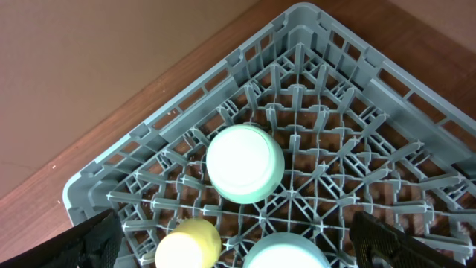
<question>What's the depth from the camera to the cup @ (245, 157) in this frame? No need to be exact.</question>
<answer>Around 33 cm.</answer>
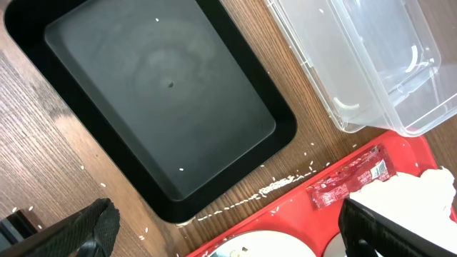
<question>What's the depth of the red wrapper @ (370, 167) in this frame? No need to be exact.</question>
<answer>Around 32 cm.</answer>
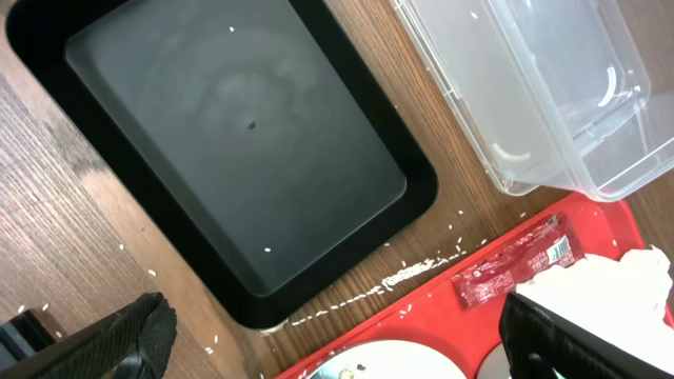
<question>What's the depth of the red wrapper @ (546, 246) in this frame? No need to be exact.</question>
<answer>Around 32 cm.</answer>
